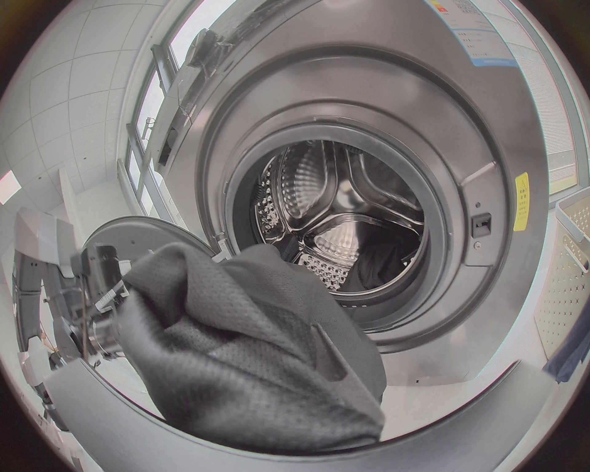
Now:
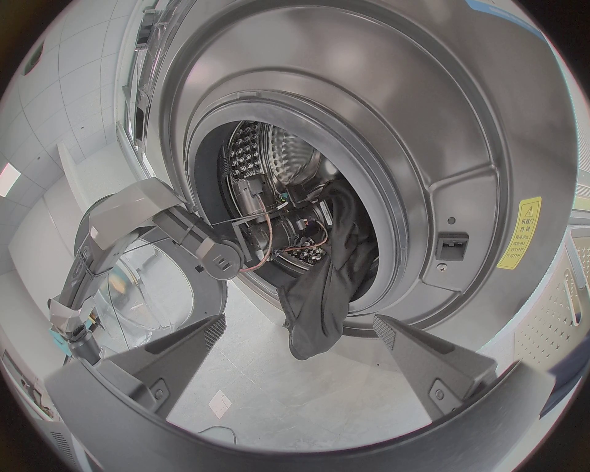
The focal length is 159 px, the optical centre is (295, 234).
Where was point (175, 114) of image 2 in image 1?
[220, 137]
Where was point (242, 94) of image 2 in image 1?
[315, 118]
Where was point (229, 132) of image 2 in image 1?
[269, 160]
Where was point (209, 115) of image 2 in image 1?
[272, 135]
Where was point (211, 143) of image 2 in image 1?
[258, 166]
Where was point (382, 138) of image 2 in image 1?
[427, 153]
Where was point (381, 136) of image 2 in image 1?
[426, 152]
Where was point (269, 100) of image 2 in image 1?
[343, 125]
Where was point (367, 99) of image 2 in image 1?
[416, 127]
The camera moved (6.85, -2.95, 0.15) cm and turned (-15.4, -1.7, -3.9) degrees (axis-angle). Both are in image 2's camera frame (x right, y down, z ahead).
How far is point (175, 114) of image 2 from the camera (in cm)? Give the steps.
In image 1: (220, 137)
Lens distortion: too large to triangulate
Estimated depth ≈ 14.2 cm
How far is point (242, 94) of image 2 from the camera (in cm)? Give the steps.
In image 1: (315, 118)
Lens distortion: too large to triangulate
Estimated depth ≈ 9.0 cm
